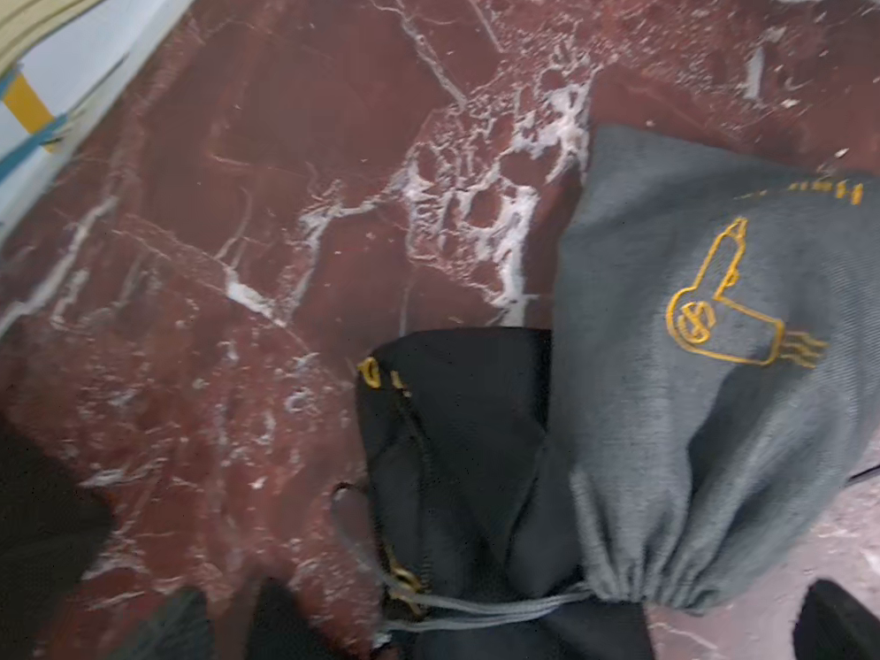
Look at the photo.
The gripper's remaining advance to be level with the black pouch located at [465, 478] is 0.106 metres.
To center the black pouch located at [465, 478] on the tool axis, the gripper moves 0.014 metres to the left and 0.080 metres down.
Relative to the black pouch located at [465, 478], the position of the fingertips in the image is lower.
